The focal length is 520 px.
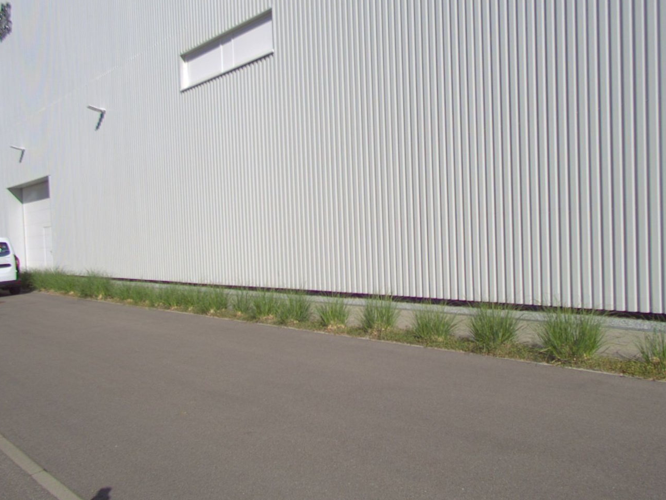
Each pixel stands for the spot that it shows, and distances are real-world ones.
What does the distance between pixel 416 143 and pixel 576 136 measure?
2.80 metres

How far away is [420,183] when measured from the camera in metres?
9.41

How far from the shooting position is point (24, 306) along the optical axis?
1432cm

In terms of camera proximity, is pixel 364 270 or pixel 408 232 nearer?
pixel 408 232

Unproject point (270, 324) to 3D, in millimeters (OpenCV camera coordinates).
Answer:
(-1052, 1220, 8837)

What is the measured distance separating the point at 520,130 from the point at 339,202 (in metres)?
4.05

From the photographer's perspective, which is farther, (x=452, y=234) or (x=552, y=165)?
(x=452, y=234)

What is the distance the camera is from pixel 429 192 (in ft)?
30.5

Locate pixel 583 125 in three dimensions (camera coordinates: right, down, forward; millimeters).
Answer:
(3611, -1749, 7348)

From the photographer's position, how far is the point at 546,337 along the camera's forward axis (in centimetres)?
630

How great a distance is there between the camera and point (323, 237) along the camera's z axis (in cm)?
1120

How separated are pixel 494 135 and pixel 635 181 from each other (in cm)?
222

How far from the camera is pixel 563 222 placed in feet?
25.2

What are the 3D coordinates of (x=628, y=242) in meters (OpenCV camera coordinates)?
(4.10, -0.10, 7.06)

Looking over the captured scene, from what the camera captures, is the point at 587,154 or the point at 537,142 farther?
the point at 537,142

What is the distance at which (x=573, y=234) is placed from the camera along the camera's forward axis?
7569 millimetres

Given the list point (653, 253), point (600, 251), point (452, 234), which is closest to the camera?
point (653, 253)

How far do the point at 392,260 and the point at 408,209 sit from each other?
102cm

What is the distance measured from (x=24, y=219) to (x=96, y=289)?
17867mm

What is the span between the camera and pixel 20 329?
33.9 feet

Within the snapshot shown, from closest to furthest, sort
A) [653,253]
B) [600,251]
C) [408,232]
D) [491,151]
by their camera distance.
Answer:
[653,253], [600,251], [491,151], [408,232]

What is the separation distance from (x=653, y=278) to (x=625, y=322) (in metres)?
0.72

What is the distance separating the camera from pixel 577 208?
7493 mm
